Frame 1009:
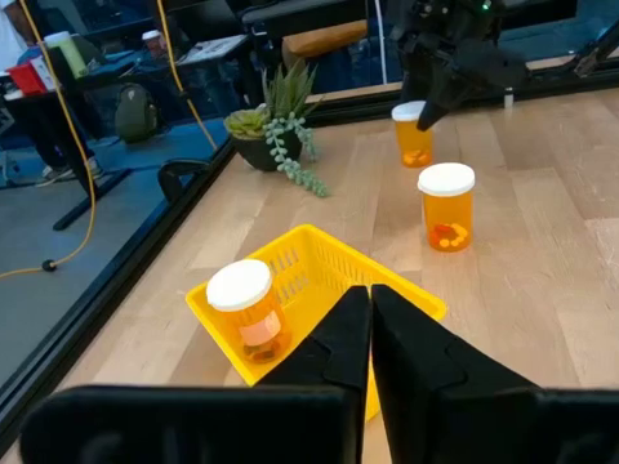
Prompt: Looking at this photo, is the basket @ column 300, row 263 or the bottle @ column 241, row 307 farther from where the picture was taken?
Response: the basket

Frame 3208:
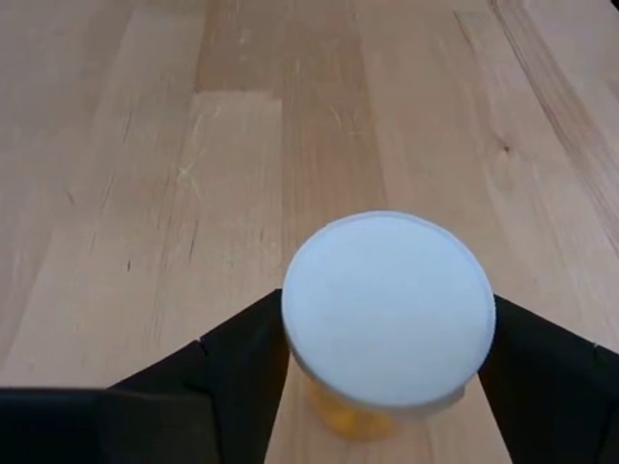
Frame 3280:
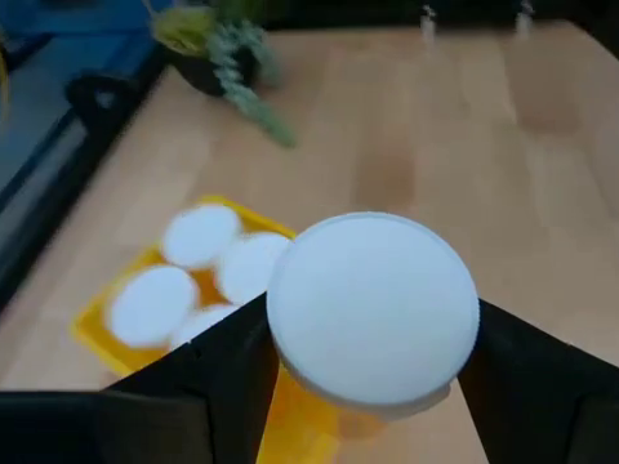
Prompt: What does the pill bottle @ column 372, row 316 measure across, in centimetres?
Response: 4.3 cm

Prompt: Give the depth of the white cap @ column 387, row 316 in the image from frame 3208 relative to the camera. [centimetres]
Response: 8.4 cm

